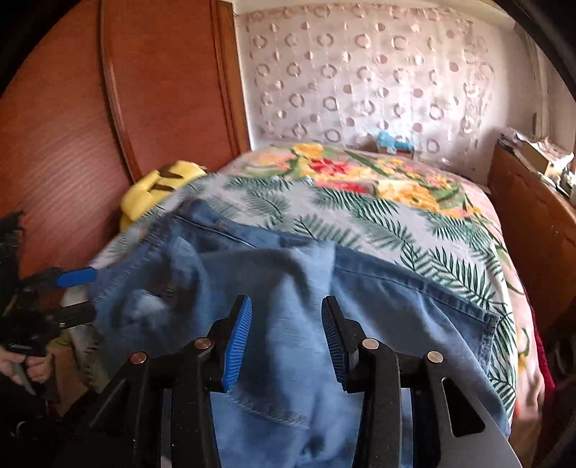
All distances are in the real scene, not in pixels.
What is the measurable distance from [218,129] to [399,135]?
1.499 m

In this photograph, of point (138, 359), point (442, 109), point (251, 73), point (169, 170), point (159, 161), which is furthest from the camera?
point (251, 73)

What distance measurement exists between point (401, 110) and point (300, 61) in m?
0.964

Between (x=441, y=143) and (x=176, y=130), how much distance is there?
6.463 feet

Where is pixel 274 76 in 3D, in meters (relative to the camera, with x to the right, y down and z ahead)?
(-0.081, -1.637, 1.655)

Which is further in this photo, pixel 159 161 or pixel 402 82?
pixel 402 82

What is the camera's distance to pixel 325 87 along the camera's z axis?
5.215ft

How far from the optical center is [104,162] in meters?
0.589

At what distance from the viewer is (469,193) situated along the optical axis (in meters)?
0.908

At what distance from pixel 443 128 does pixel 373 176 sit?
116.9 cm

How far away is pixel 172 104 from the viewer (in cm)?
79.7

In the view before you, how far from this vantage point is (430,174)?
3.488 ft

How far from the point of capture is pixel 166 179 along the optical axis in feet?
2.226

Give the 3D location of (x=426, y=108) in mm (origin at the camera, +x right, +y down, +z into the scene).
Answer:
(1190, -1201, 1330)

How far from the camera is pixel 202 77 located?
879mm

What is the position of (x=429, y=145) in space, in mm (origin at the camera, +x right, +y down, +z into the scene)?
(1260, -934, 1513)

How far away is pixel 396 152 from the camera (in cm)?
156.3

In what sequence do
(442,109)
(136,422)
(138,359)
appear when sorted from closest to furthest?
(136,422) < (138,359) < (442,109)

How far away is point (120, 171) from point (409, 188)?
123.8 centimetres

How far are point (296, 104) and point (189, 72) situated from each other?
1261mm

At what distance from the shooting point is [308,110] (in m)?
1.802

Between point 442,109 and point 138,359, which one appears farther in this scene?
point 442,109

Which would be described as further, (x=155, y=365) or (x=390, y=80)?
(x=390, y=80)
